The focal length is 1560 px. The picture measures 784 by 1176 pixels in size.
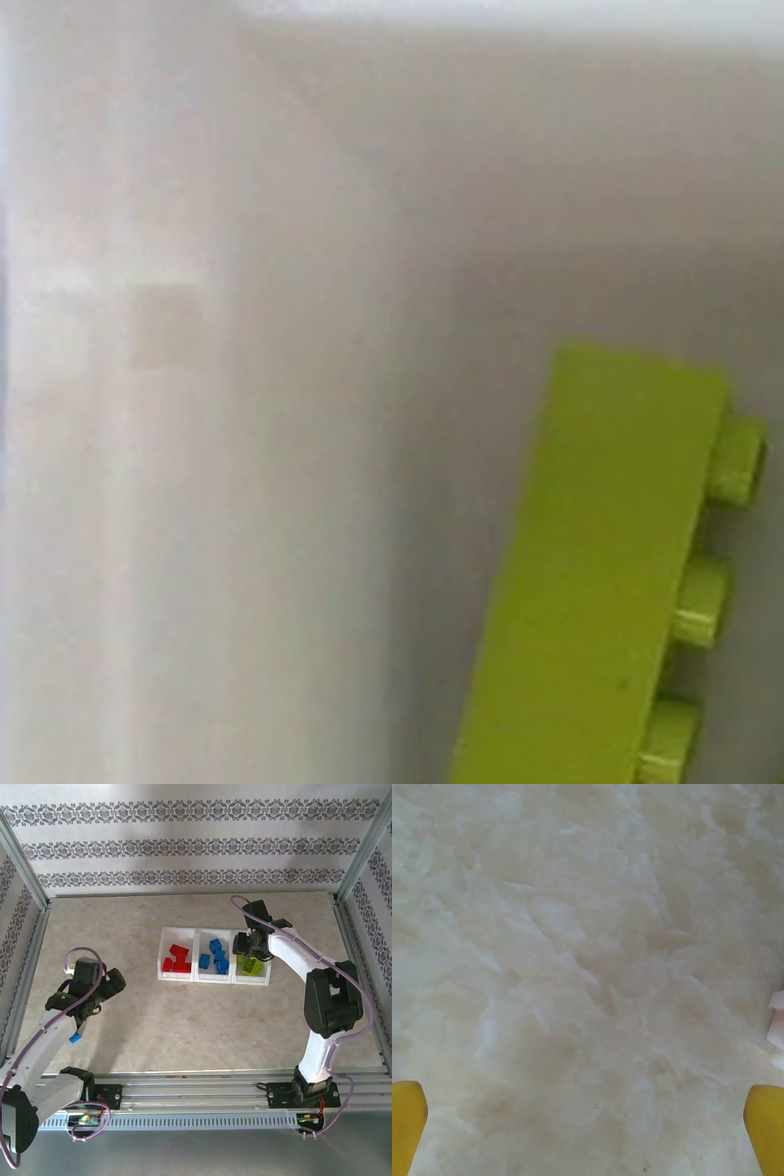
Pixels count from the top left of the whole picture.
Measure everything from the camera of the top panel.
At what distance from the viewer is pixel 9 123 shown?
5.33 inches

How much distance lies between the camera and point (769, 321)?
19.0cm

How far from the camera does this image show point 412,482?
187 millimetres

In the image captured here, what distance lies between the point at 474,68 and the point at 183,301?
0.033 metres

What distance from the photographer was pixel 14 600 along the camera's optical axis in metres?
0.129

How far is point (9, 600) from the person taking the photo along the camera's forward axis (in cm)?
12.9

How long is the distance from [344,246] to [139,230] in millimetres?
33

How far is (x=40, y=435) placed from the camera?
13.1 centimetres

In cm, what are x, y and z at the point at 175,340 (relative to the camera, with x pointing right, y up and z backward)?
(-1.7, 0.4, -12.9)

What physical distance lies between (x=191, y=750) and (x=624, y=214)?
0.281ft

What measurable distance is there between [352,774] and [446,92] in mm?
68

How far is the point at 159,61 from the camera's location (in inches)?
5.21

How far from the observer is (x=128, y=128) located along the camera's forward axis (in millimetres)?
132

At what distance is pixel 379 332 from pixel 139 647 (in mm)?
58

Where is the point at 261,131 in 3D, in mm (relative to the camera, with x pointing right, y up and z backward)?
(-10, 21, -136)

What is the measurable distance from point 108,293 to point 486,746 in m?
0.063

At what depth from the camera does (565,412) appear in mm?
165

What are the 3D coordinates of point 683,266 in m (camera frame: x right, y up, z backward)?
(0.037, 0.016, -0.194)
